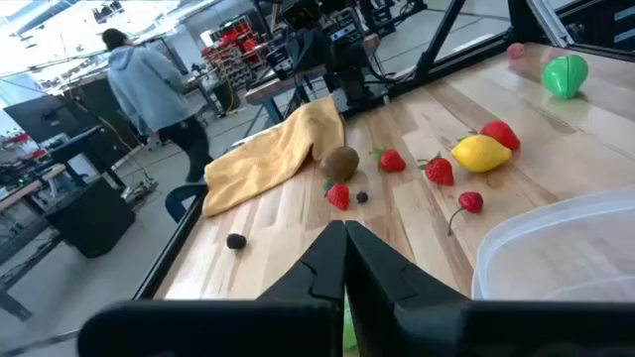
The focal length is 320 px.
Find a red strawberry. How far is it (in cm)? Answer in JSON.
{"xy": [497, 129], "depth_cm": 38.4}
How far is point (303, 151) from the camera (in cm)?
61.0
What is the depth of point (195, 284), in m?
0.433
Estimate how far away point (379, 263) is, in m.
0.074
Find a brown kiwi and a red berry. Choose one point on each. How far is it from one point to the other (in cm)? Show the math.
Brown kiwi: at (338, 164), depth ≈ 48.5 cm
Red berry: at (338, 191), depth ≈ 43.1 cm
Gap in the image plane ≈ 4.0 cm
Depth gap = 48.5 − 43.1 = 5.4 cm
Straight-line distance = √(gap in the image plane² + depth gap²) = √(4.0² + 5.4²) = 6.7 cm
